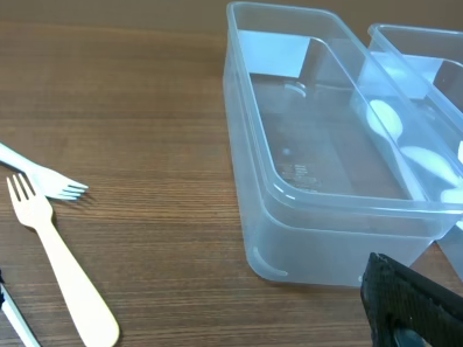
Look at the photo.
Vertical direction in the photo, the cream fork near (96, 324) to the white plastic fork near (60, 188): up.
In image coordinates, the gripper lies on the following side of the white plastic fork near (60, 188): right.
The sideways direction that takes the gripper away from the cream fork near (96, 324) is right.
